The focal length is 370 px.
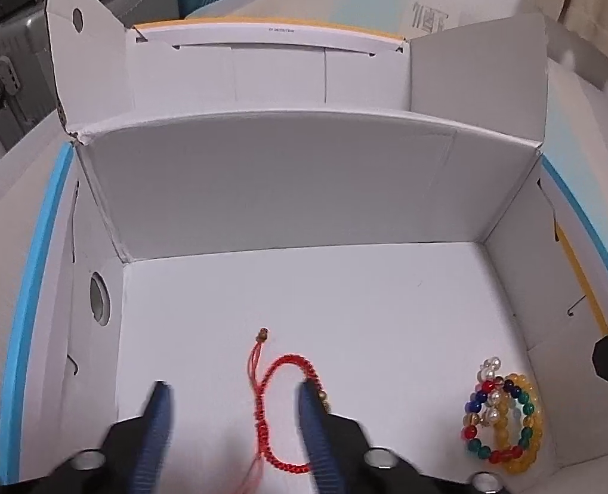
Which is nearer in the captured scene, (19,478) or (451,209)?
(19,478)

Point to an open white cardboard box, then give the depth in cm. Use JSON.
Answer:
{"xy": [296, 194], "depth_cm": 24.4}

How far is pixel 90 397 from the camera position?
15.5cm

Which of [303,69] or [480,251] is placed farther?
[303,69]

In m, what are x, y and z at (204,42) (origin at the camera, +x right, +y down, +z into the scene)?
(-0.097, -0.235, 0.358)

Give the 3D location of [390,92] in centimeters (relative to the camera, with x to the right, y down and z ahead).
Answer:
(11.6, -19.8, 43.3)

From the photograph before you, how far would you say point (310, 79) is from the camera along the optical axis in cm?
40.6

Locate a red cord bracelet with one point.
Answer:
[284,408]

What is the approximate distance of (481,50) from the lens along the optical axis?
29.6 centimetres

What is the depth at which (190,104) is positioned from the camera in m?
0.380

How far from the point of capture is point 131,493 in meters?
0.058

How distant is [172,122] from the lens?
0.182 metres

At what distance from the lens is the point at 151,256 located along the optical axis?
0.259 m

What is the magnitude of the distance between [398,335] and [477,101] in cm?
24.5

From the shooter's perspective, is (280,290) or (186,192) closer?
(186,192)

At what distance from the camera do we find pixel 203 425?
0.194 meters

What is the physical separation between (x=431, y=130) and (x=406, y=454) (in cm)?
20.6

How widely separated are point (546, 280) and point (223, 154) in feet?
0.845

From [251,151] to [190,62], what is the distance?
0.768 ft
